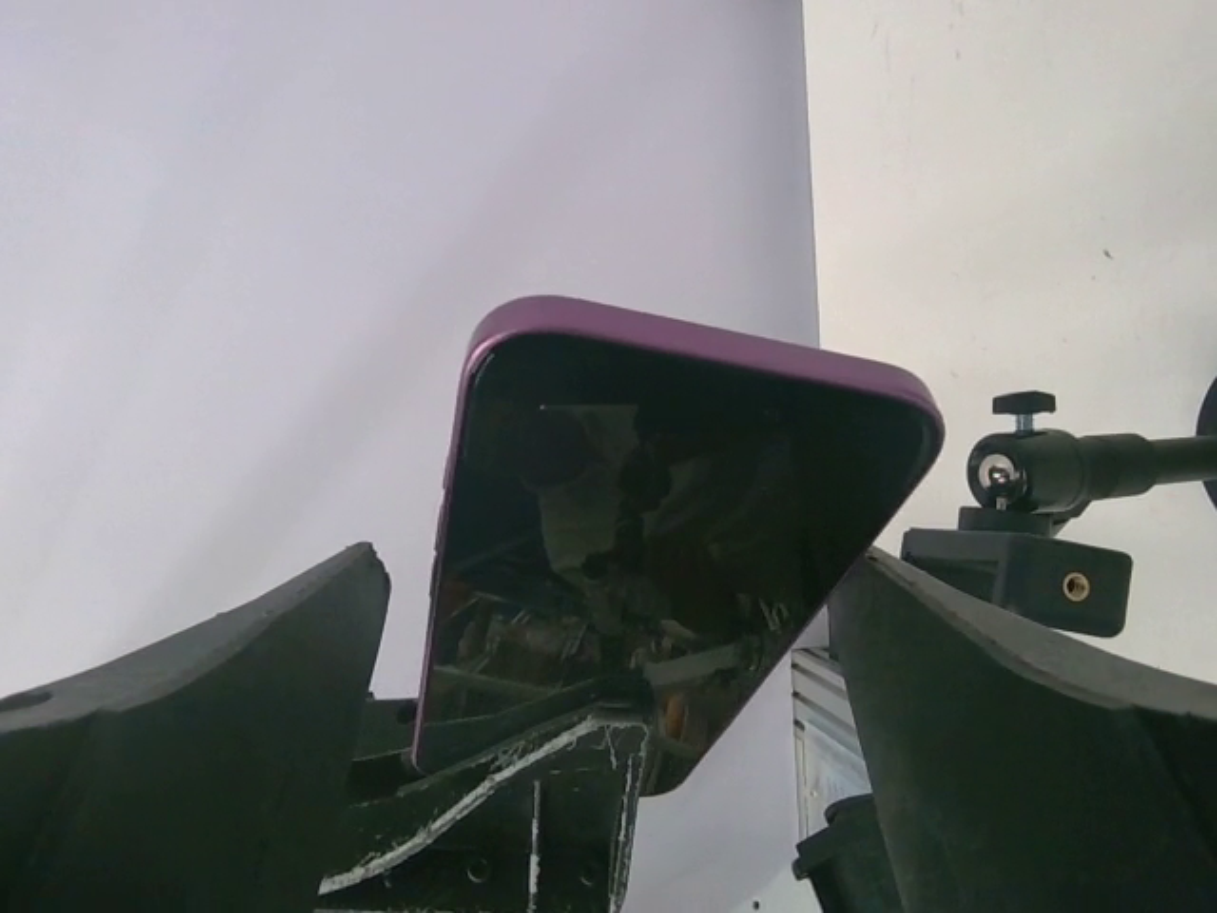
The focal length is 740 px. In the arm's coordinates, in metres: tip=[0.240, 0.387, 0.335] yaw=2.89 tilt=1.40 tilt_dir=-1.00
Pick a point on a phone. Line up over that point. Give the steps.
Phone: pixel (666, 485)
Where the gripper would land: right of the picture
Error right in the picture ≈ 0.032 m (measured parallel to the ground, though from here the point appears left of the landing spot)
Error up in the picture ≈ 0.019 m
Picture right, in the arm's axes = (cos(yaw), sin(yaw)) = (cos(2.89), sin(2.89)) = (-0.969, 0.249)
Picture up, in the arm's axes = (-sin(yaw), cos(yaw)) = (-0.249, -0.969)
Move = error right × picture right + error up × picture up = 0.032 × (-0.969, 0.249) + 0.019 × (-0.249, -0.969) = (-0.036, -0.010) m
New position = tip + move = (0.240, 0.387) + (-0.036, -0.010) = (0.204, 0.377) m
Length of the move = √((-0.036)² + (-0.010)²) = 0.037 m
Lined up before moving (within 0.02 m)? 0.037 ≥ 0.02, so no
